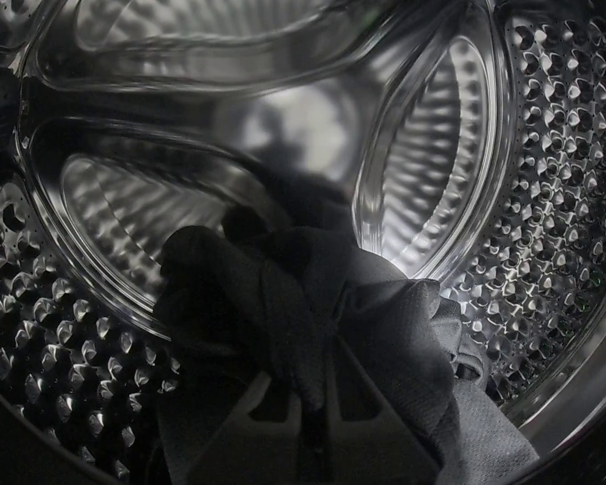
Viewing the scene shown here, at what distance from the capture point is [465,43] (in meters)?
0.133

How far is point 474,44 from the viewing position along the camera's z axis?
133 mm

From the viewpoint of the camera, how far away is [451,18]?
113 millimetres

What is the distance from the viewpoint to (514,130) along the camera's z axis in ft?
0.568

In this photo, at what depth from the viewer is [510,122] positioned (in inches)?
6.76

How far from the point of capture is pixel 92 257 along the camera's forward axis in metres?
0.153
